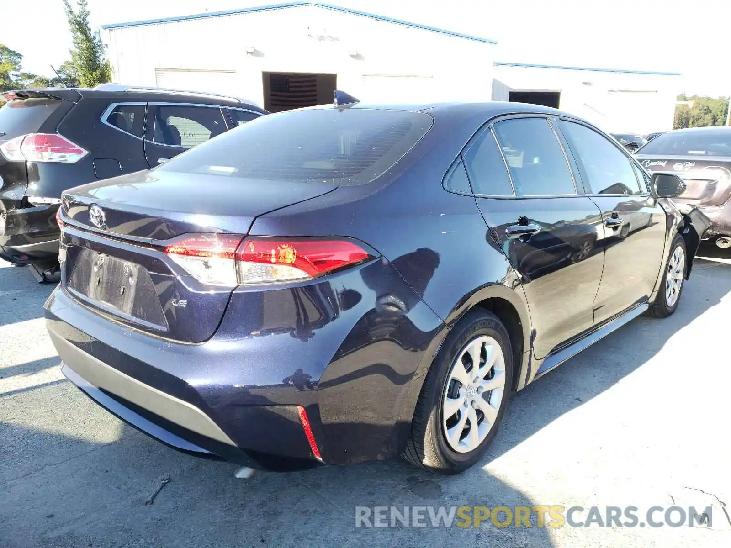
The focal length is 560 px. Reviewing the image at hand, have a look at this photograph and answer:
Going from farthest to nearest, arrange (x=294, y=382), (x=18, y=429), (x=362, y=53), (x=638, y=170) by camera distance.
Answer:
(x=362, y=53)
(x=638, y=170)
(x=18, y=429)
(x=294, y=382)

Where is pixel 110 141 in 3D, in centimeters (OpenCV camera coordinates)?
(-214, -111, 469)

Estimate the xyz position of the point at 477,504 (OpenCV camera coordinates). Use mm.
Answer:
(463, 958, 2318)

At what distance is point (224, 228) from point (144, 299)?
0.46m

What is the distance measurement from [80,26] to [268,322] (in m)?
71.5

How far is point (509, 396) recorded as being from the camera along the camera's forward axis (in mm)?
2711

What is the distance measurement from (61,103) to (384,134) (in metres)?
3.36

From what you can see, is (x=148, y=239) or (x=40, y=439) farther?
(x=40, y=439)

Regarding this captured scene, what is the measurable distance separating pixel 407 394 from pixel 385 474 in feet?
2.16

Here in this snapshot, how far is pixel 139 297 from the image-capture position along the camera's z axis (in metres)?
2.01

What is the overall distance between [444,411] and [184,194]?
133 cm

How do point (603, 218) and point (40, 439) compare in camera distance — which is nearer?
point (40, 439)

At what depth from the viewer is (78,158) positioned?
177 inches

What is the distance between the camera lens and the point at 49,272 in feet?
16.8

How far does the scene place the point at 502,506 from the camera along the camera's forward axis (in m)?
2.31

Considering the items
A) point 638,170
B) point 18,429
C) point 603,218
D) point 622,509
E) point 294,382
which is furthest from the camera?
point 638,170

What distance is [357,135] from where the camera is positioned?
8.34 feet

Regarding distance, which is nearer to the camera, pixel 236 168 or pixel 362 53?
pixel 236 168

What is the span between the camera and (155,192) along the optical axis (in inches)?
83.5

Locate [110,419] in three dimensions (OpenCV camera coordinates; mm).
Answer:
(-1312, 752, 2879)

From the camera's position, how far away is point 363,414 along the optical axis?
6.43 ft

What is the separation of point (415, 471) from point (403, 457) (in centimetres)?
24

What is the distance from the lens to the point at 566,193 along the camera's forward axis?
3.06m
